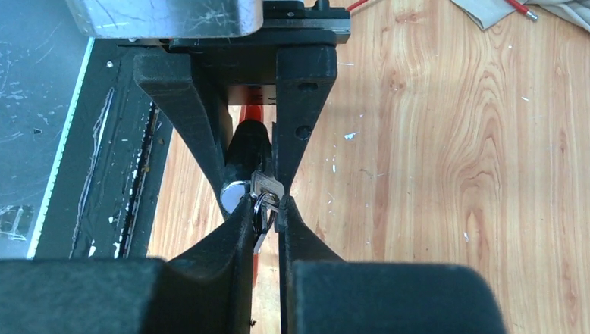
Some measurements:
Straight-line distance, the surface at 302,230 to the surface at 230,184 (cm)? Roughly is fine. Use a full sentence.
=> The distance separating the surface at 302,230 and the surface at 230,184 is roughly 6 centimetres.
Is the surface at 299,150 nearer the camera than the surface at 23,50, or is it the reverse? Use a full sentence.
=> Looking at the surface at 299,150 and the surface at 23,50, the camera sits closer to the surface at 299,150.
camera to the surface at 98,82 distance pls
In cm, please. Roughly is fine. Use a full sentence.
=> From the viewpoint of this photo, the surface at 98,82 is 45 centimetres away.
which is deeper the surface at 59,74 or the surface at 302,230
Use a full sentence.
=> Of the surface at 59,74 and the surface at 302,230, the more distant from the viewpoint is the surface at 59,74.
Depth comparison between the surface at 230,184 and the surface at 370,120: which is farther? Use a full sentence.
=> Comparing the surface at 230,184 with the surface at 370,120, the object at greater depth is the surface at 370,120.
